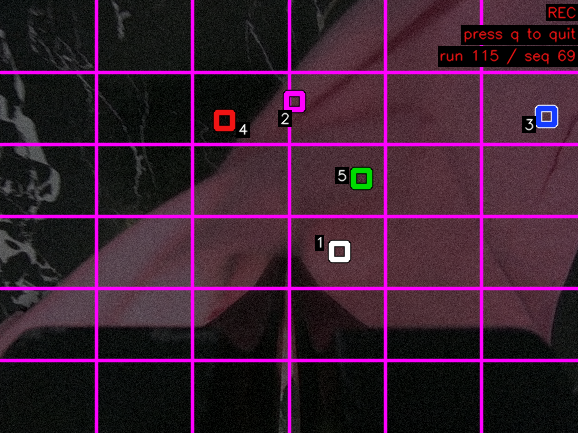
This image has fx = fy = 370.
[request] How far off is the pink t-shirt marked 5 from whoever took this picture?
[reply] 0.155 m
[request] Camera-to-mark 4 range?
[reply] 0.175 m
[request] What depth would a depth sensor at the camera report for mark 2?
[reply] 0.152 m
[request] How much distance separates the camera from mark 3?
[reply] 0.148 m
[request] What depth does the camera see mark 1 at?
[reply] 0.173 m
